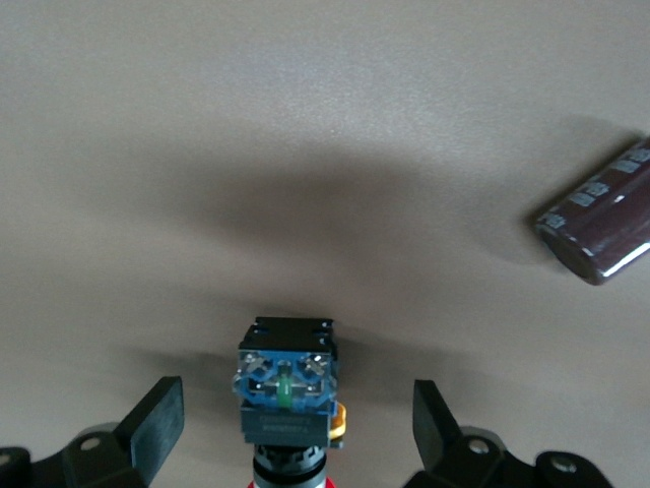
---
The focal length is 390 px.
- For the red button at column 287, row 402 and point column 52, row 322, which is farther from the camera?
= point column 52, row 322
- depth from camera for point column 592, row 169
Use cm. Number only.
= 14.2
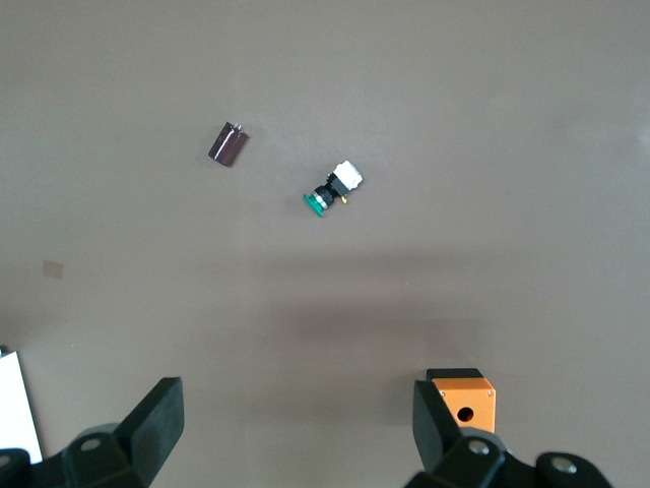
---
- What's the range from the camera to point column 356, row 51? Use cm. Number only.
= 51.4
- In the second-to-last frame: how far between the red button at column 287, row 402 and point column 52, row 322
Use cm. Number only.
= 10.8
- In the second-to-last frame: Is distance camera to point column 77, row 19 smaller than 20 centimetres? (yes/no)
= yes
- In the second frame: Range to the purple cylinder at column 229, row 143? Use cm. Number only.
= 51.3
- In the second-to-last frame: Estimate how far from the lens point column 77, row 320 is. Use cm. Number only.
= 16.4
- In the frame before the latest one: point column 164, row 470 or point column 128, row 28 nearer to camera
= point column 128, row 28
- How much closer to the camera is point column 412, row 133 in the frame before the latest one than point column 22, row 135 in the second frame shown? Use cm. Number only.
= 39.7
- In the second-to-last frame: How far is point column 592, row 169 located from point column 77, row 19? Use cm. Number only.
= 19.2
